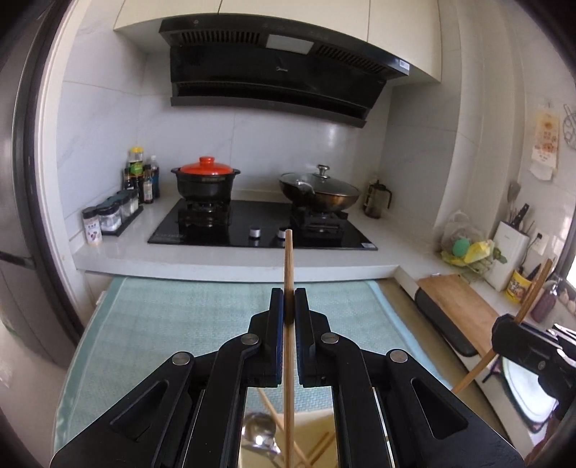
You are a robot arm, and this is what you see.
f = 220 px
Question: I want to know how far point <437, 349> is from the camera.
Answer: The depth is 42.0 centimeters.

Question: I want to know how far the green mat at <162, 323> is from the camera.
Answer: The depth is 40.6 centimeters.

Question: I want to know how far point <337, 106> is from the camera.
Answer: The depth is 85.6 centimeters.

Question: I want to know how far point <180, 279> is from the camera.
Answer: The depth is 53.2 centimeters.

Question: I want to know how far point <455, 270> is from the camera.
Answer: The depth is 66.7 centimeters.

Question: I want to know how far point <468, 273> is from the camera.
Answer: The depth is 64.9 centimeters.

